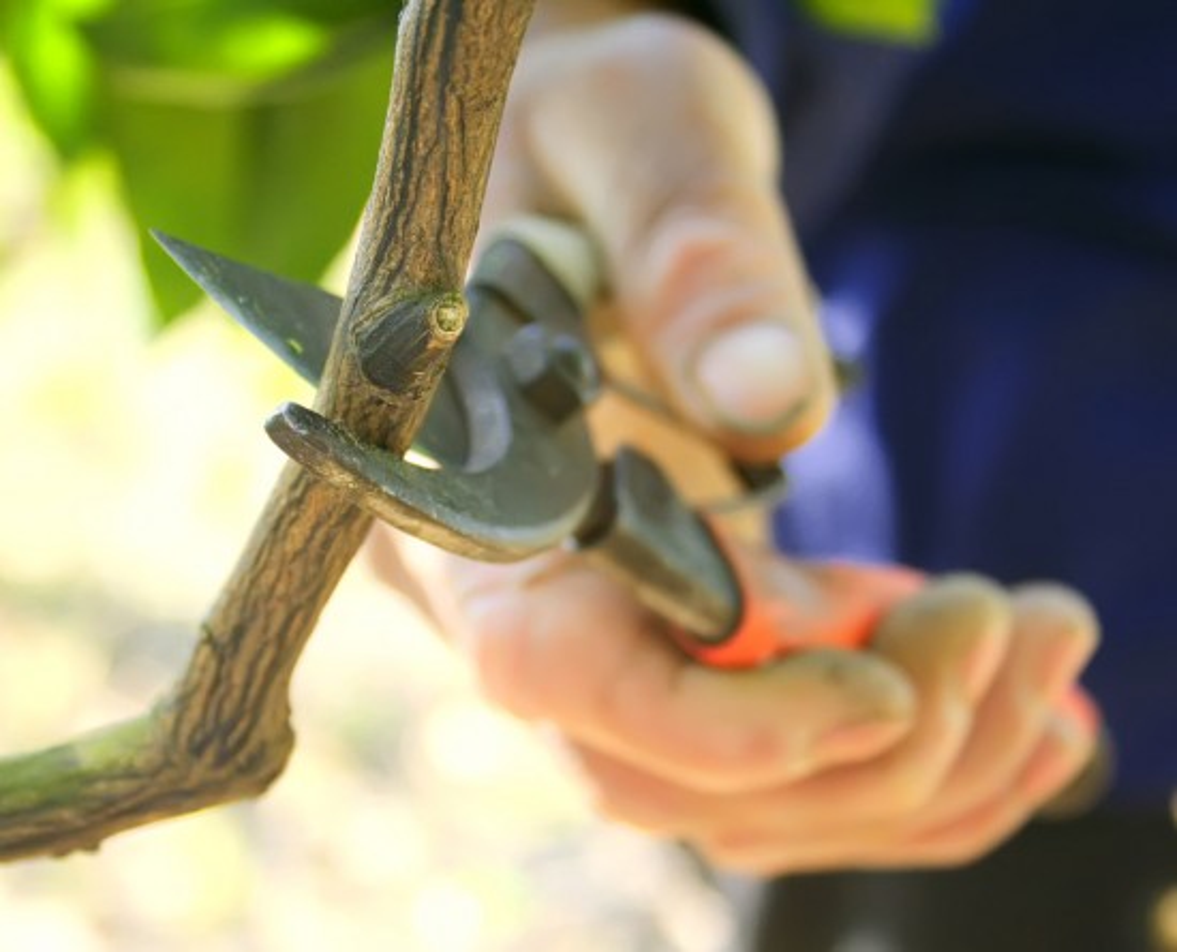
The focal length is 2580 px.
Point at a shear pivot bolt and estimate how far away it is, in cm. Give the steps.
Location: (553, 371)
Endpoints: (516, 332), (585, 405)
Size in pixels = √((585 - 516)² + (405 - 332)²) = 100 px
Physical size ≈ 1.7 cm
Distance from the camera = focal length · physical size / size in pixels = 2580 · 1.7 / 100 = 43.9 cm
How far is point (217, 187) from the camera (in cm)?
51.4
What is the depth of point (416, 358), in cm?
32.2
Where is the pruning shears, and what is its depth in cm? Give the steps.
Location: (536, 450)
Endpoints: (157, 238), (863, 642)
Size in pixels = √((863 - 157)² + (642 - 238)²) = 813 px
Physical size ≈ 13.4 cm
Distance from the camera = focal length · physical size / size in pixels = 2580 · 13.4 / 813 = 42.5 cm
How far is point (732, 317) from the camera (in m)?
0.513
